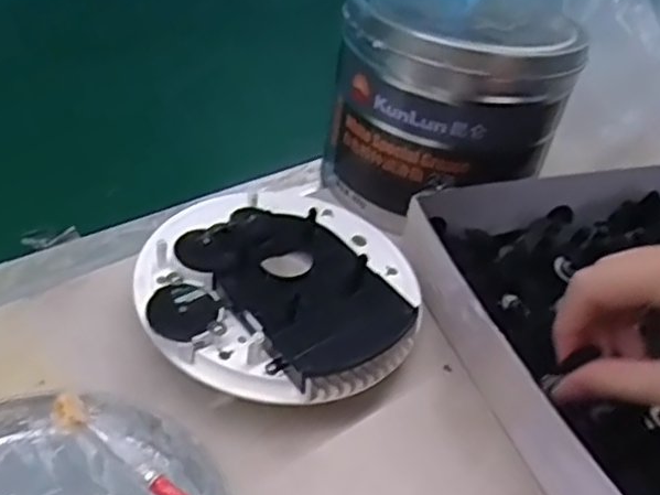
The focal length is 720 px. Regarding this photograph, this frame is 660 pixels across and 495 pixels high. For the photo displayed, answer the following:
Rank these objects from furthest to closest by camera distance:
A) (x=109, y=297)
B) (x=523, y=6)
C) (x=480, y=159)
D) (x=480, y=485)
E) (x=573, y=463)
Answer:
(x=523, y=6), (x=480, y=159), (x=109, y=297), (x=480, y=485), (x=573, y=463)

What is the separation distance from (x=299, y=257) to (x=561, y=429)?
13.4 centimetres

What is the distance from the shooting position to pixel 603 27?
40.3cm

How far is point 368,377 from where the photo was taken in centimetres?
29.3

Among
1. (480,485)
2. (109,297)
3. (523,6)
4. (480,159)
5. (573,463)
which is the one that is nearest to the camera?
(573,463)

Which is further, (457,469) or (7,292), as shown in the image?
(7,292)

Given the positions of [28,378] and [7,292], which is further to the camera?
[7,292]

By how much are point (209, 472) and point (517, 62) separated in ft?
0.746

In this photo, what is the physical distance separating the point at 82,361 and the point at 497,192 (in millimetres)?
221

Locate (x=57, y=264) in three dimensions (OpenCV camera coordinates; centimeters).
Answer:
(-13.4, 0.8, 35.5)

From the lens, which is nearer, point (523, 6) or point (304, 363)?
point (304, 363)

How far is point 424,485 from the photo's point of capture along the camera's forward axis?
0.284 m

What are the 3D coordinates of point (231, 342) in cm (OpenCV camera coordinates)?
(-4.0, 3.8, 29.2)

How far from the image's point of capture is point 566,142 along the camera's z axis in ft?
1.488

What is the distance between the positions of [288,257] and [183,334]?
0.070m

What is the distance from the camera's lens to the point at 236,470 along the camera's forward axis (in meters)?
0.267

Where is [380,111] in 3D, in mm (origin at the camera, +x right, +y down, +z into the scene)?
(26, -69, 368)

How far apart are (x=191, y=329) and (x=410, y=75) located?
166 millimetres

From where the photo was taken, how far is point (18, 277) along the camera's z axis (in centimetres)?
34.3

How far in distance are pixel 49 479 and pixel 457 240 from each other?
229mm

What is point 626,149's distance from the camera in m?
0.439

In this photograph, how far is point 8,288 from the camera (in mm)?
337

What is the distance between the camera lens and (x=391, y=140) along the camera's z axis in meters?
0.373
